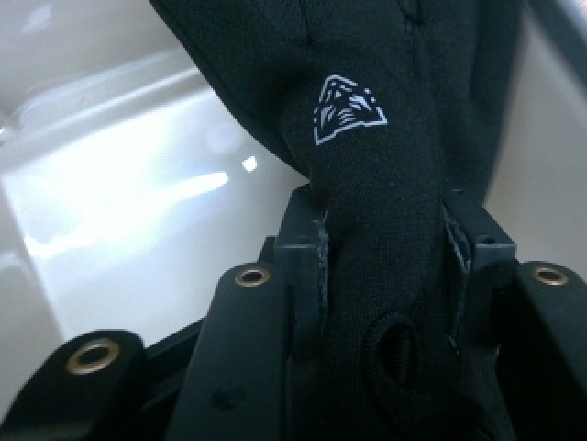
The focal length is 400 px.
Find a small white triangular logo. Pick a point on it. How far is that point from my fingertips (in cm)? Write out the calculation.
Where the fingertips would meet: at (386, 227), depth ≈ 11.2 cm
Small white triangular logo: at (347, 111), depth ≈ 9.4 cm
Forward = object depth − fingertip depth = 9.4 − 11.2 = -1.8 cm
Right of the fingertips ≈ -1.1 cm
Down from the fingertips ≈ -2.8 cm
Total distance = √(forward² + right² + down²) = √((-1.8)² + (-1.1)² + (-2.8)²) = 3.5 cm
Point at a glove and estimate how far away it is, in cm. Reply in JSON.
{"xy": [384, 184], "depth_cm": 8.7}
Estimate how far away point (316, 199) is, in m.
0.10
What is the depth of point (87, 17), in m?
0.17
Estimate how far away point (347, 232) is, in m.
0.09
